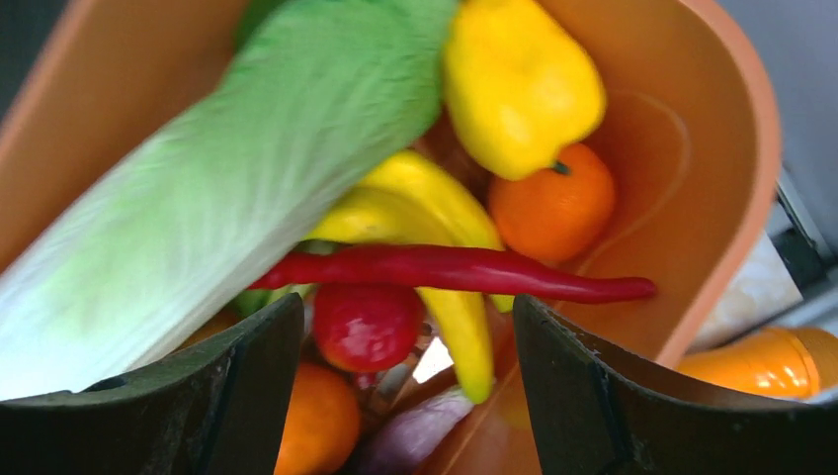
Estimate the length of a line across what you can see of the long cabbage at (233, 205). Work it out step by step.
Physical size ≈ 7.4 cm
Edges: (164, 125), (280, 258)
Size in the image = √((280 − 164)² + (258 − 125)²) = 176 px
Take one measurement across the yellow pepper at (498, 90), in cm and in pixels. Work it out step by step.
Physical size ≈ 6.6 cm
Edges: (454, 127), (567, 34)
Size in the image = √((567 − 454)² + (127 − 34)²) = 146 px
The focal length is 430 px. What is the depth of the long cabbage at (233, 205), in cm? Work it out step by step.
Depth = focal length × physical size ÷ size in the image = 430 × 7.4 ÷ 176 = 18.1 cm
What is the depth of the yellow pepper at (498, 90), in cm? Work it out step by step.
Depth = focal length × physical size ÷ size in the image = 430 × 6.6 ÷ 146 = 19.4 cm
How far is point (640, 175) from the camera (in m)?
0.235
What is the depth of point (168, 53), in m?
0.210
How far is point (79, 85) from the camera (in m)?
0.181
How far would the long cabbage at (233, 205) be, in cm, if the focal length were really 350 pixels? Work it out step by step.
Depth = focal length × physical size ÷ size in the image = 350 × 7.4 ÷ 176 = 14.7 cm
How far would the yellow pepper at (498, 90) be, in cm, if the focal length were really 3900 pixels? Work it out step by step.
Depth = focal length × physical size ÷ size in the image = 3900 × 6.6 ÷ 146 = 176.3 cm
